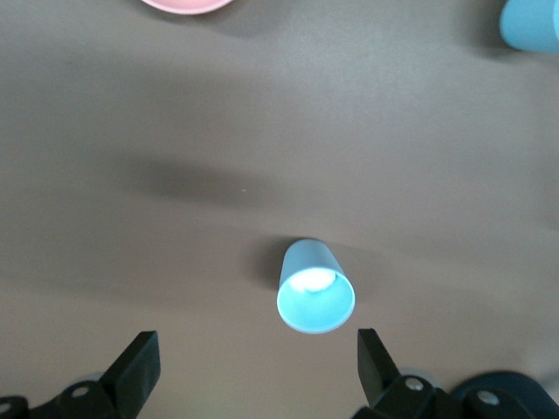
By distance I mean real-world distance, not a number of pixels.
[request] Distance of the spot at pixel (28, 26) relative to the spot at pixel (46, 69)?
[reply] 1.4 inches
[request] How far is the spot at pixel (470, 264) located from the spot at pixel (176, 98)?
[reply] 15.3 inches
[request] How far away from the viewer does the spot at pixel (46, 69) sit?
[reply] 12.5 inches
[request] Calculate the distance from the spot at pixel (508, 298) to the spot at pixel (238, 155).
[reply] 15.3 inches
